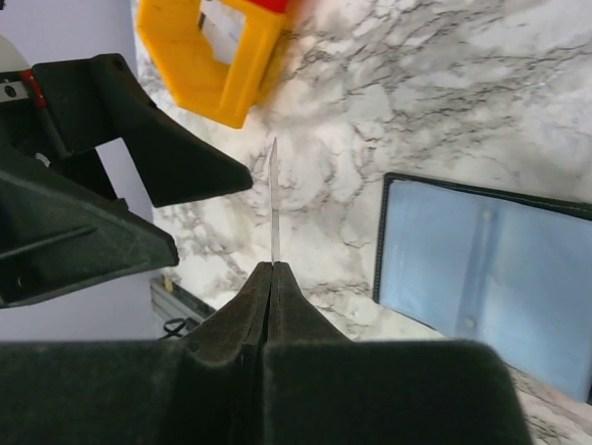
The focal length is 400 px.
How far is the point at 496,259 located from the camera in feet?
0.78

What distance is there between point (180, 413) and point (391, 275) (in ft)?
0.89

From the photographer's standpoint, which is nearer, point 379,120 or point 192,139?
point 192,139

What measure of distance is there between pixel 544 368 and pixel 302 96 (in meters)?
0.27

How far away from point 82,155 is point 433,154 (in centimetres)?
22.0

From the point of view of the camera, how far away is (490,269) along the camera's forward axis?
0.24m

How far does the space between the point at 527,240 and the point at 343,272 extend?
6.42 inches

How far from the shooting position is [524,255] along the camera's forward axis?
0.730 feet

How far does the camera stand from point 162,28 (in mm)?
447

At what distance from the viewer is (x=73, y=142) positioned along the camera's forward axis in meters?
0.22

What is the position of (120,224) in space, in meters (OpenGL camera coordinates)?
(-0.070, -0.001, -0.159)

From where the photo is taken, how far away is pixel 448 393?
0.03 metres

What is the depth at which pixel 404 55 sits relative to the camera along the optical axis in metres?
0.27

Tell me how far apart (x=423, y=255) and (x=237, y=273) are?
0.957 ft

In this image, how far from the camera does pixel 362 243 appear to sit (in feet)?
1.09

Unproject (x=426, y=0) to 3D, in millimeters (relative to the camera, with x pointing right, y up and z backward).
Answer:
(83, 142, -252)

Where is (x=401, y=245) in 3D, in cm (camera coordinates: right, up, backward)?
(7.5, -1.6, -28.5)

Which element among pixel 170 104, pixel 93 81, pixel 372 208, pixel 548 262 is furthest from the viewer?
pixel 170 104

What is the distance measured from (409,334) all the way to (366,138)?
15.4 centimetres

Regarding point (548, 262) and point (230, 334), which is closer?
point (230, 334)

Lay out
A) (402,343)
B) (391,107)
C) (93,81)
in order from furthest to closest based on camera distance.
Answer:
(391,107) > (93,81) > (402,343)

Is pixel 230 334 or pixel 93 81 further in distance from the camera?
pixel 93 81

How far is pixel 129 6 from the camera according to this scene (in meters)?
0.72
